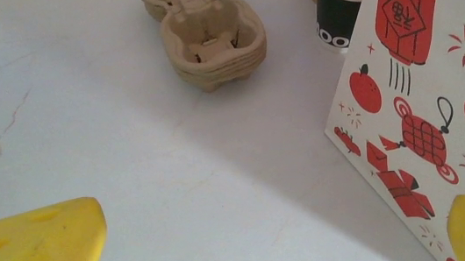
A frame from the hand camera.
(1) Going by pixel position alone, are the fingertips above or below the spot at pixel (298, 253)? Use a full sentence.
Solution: The fingertips appear above the spot at pixel (298, 253) in the photo.
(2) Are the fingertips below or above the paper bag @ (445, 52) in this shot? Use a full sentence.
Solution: The fingertips appear below the paper bag @ (445, 52) in the shot.
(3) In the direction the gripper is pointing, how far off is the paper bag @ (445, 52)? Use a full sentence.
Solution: Only counting the approach direction, the paper bag @ (445, 52) is forward of the fingertip plane by 4.1in.
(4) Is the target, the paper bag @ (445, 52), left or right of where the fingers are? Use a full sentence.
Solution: Compared with the jaws, the paper bag @ (445, 52) is off to the right.
